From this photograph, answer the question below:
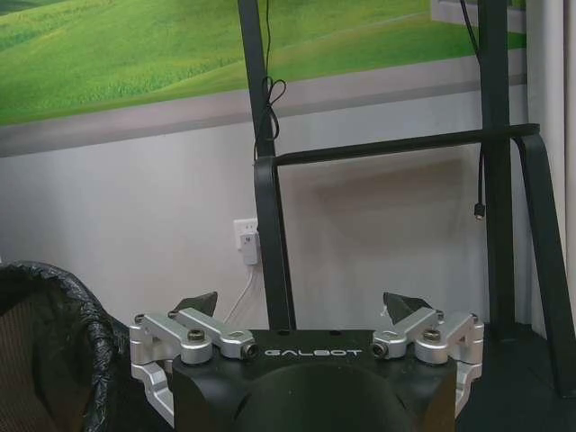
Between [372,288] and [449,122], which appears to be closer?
[449,122]

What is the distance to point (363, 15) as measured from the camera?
0.863 m

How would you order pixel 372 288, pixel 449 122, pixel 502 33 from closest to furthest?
pixel 502 33, pixel 449 122, pixel 372 288

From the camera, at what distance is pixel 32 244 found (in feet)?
3.426

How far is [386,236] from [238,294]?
1.468 feet

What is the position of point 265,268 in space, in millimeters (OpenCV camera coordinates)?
(-34, 98, 688)

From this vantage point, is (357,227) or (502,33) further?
(357,227)

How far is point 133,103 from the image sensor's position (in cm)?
94.7

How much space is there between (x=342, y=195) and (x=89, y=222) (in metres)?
0.729

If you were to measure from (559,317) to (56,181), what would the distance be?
1251 mm

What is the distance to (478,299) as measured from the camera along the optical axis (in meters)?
0.952

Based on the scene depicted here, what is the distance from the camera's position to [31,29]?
3.072ft

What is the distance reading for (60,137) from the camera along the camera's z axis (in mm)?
980

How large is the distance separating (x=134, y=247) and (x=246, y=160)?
416mm

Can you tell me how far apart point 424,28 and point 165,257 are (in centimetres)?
91.5

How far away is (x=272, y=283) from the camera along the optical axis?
0.687 m

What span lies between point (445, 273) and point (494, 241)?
17.2cm

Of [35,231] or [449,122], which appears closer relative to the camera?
[449,122]

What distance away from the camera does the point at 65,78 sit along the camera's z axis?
0.951 m

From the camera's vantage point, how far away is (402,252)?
3.119 feet

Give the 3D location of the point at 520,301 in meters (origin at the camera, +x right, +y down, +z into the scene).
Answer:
(0.622, 0.219, 0.912)

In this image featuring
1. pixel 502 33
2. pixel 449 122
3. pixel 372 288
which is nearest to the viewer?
pixel 502 33

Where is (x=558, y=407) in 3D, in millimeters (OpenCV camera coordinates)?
(495, 340, 628)
